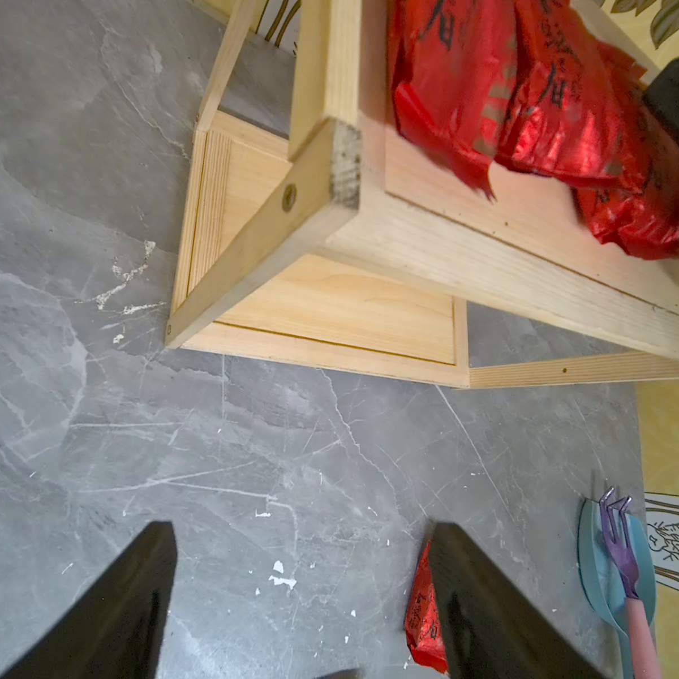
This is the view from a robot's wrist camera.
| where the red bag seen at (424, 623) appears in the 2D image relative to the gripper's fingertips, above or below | below |
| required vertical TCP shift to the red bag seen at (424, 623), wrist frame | down by 0.265m |
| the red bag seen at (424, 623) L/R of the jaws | right |
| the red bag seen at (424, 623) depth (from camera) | 0.321m |
